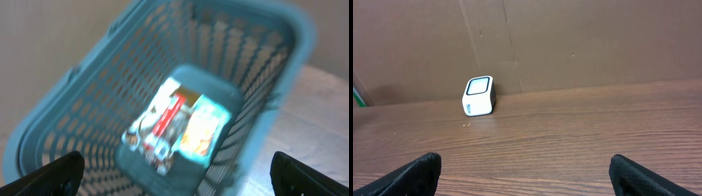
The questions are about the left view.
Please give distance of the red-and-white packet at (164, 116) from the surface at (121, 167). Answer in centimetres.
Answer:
17.1 centimetres.
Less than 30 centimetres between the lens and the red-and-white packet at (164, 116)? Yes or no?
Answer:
No.
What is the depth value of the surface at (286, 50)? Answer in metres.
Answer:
0.272 metres.
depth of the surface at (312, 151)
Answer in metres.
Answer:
0.438 metres.
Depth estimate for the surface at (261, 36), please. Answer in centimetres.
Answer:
31.8 centimetres.
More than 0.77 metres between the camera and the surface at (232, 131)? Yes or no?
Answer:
No.
